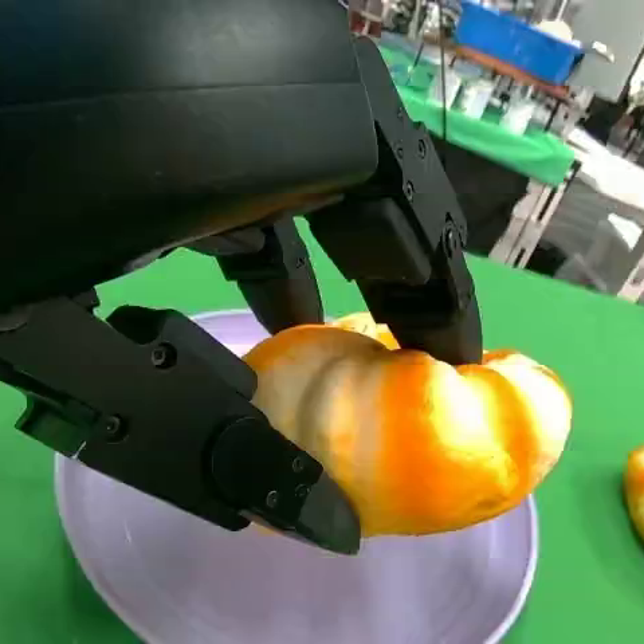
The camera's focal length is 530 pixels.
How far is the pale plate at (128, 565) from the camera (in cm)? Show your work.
True span ~ 15.9 cm
Edges: (72, 547), (529, 587)
Span in pixels = sqrt((529 - 72)**2 + (587 - 547)**2) = 459 px
Distance from the camera = focal length * true span / span in pixels = 530 * 15.9 / 459 = 18.4 cm
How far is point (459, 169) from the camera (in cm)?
97.1
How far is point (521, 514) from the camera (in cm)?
23.7
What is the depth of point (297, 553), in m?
0.20
